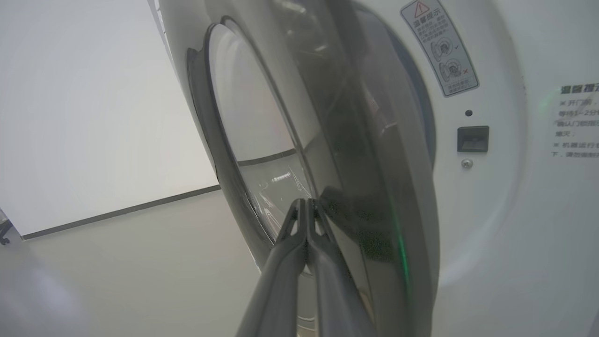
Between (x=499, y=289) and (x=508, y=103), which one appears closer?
(x=508, y=103)

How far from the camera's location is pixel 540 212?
167mm

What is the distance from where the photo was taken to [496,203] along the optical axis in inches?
7.73

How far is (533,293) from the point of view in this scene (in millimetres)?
190

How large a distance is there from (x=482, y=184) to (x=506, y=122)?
0.06 metres

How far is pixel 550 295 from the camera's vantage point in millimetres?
182

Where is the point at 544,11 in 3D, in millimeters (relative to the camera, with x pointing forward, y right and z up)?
(122, 145, 103)

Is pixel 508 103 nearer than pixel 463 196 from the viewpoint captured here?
Yes

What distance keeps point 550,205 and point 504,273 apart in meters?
0.08

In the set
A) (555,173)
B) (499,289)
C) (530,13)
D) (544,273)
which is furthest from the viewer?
(499,289)

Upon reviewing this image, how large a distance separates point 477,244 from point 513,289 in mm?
48

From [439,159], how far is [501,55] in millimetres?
89

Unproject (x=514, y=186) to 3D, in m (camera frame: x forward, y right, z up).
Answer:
(0.181, 0.176, 0.000)

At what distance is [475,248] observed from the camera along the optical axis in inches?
8.60

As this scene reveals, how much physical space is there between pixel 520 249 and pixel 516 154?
0.08 metres

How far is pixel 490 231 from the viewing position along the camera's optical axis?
0.675 feet

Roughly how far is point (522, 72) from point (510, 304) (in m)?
0.20

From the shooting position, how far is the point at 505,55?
0.504 feet

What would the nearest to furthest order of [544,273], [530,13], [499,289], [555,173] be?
[530,13], [555,173], [544,273], [499,289]

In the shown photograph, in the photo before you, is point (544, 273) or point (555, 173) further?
point (544, 273)

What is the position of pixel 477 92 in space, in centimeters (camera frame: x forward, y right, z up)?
(17.6, 14.1, 7.5)

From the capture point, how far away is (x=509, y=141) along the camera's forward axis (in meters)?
0.17

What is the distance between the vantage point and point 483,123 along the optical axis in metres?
0.18
